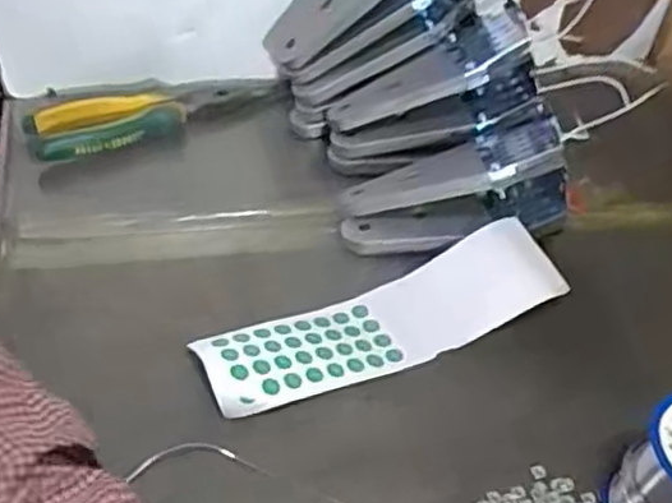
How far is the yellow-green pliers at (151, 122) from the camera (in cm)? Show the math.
Edges: (26, 143), (284, 86)
Real span across the view ≈ 19.8 cm
Span in pixels = √((284 - 26)² + (143 - 86)²) = 264 px
Focal length ≈ 780 px
Distance from the camera = focal length × real span / span in pixels = 780 × 19.8 / 264 = 58.5 cm
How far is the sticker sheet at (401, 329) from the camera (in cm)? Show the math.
Edges: (211, 392), (548, 257)
Real span across the view ≈ 20.6 cm
Span in pixels = √((548 - 211)² + (392 - 257)²) = 363 px
Distance from the camera = focal length × real span / span in pixels = 780 × 20.6 / 363 = 44.3 cm
